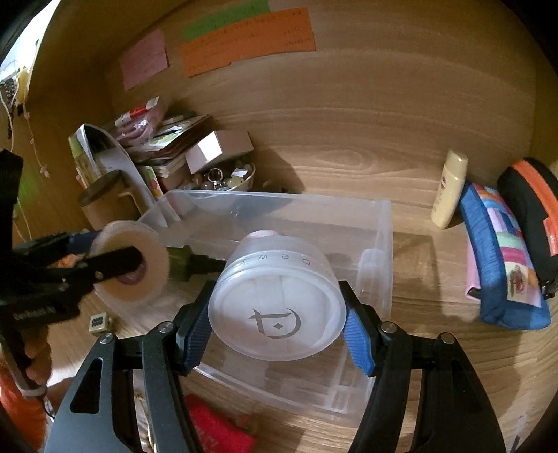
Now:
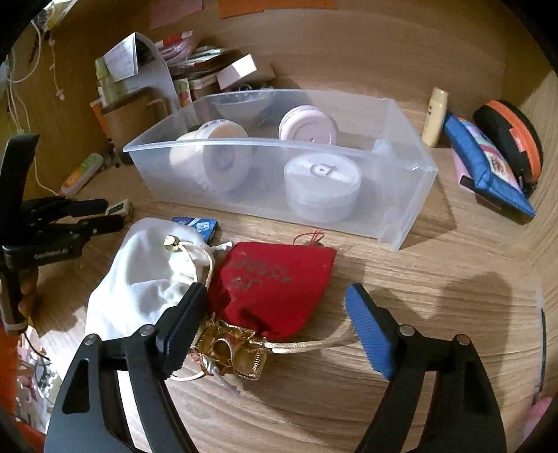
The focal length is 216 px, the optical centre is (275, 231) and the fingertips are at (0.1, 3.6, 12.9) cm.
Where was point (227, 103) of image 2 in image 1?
[197, 197]
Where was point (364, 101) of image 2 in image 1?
[354, 202]
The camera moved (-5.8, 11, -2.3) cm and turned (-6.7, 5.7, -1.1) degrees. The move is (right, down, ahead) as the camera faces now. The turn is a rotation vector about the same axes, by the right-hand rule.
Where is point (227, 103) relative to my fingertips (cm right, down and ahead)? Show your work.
Match in image 1: (197, 197)
Lens distortion: too large to triangulate
Estimated depth ≈ 25.6 cm
Right of the camera ≈ -6.7 cm
Down from the camera ≈ -17.7 cm
Offset = (right, down, depth) − fingertips = (-6.7, -17.7, 25.6) − (0.1, 3.6, 12.9) = (-6.8, -21.3, 12.7) cm
Between the fingers? no
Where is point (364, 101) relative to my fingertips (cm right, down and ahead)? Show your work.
Match in image 1: (354, 202)
Lens distortion: too large to triangulate
Estimated depth ≈ 20.2 cm
Right of the camera ≈ 10.3 cm
Down from the camera ≈ -15.2 cm
Offset = (right, down, depth) − fingertips = (10.3, -15.2, 20.2) − (0.1, 3.6, 12.9) = (10.2, -18.8, 7.3) cm
Between the fingers? no
